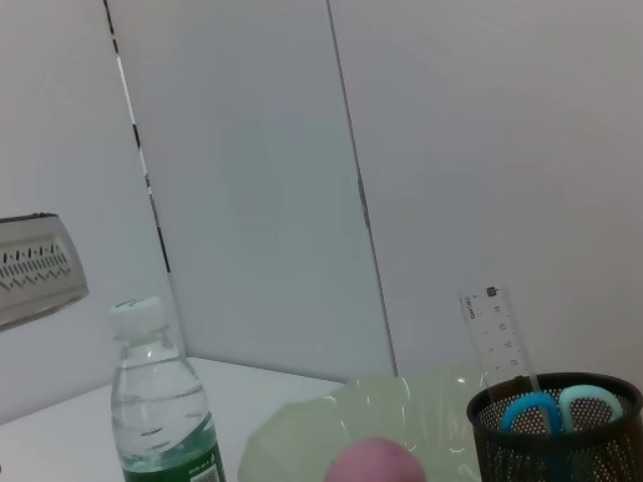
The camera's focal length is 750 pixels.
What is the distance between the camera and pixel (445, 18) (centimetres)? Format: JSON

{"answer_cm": 58.8}

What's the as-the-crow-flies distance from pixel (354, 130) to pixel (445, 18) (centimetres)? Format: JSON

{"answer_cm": 14.2}

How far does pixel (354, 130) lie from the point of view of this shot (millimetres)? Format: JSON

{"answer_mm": 694}

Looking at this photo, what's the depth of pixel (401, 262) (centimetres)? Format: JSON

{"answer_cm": 69.3}

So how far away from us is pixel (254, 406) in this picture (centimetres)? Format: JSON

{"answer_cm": 77.9}

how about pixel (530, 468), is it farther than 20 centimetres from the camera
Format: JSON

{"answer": true}

